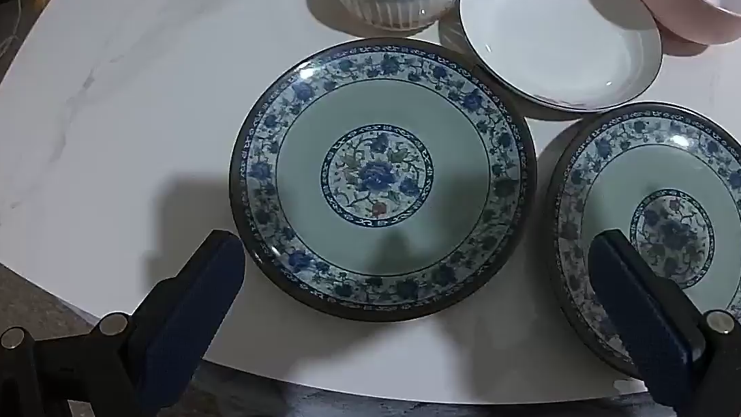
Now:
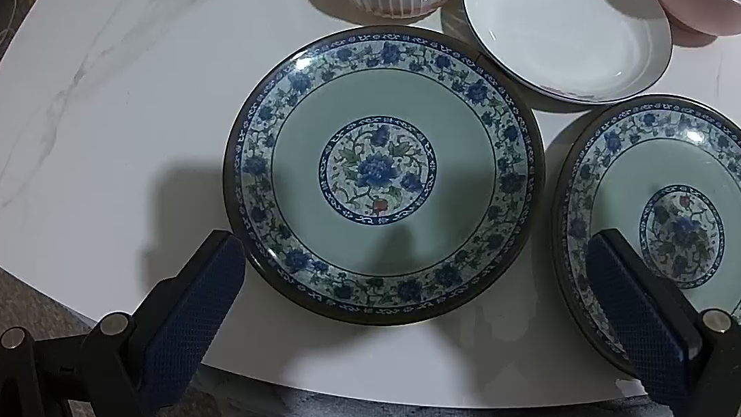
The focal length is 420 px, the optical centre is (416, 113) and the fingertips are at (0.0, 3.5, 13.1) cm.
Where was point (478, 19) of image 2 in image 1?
[474, 31]
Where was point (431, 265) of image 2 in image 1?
[428, 266]
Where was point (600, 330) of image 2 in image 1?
[591, 329]
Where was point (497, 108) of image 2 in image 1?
[491, 116]
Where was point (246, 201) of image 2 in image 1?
[252, 204]
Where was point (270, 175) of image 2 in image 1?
[275, 179]
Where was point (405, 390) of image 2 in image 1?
[403, 385]
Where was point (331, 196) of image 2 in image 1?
[333, 200]
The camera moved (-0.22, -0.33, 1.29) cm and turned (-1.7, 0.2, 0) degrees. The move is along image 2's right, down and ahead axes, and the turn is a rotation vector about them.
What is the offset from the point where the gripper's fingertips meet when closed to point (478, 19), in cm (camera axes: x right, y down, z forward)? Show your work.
In image 1: (474, 31)
Lens distortion: small
Without the rotation = (474, 31) rotated by (1.7, -0.2, 0) degrees = (473, 18)
Disparity in x = 473 - 478 = -5 px, too small to triangulate
Estimated depth ≈ 30.6 cm
Right of the camera ≈ 4.6 cm
Down from the camera ≈ -7.0 cm
Offset = (right, down, depth) - fingertips = (4.6, -7.0, 30.6) - (0.0, 3.5, 13.1) = (4.6, -10.5, 17.5) cm
Would the fingertips close on that exact spot? no
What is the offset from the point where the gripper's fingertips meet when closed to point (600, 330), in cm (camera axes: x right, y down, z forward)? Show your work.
In image 1: (591, 329)
Lens distortion: too large to triangulate
Estimated depth ≈ 19.5 cm
Right of the camera ≈ 10.2 cm
Down from the camera ≈ 12.1 cm
Offset = (right, down, depth) - fingertips = (10.2, 12.1, 19.5) - (0.0, 3.5, 13.1) = (10.2, 8.6, 6.4) cm
Would the fingertips close on that exact spot? no
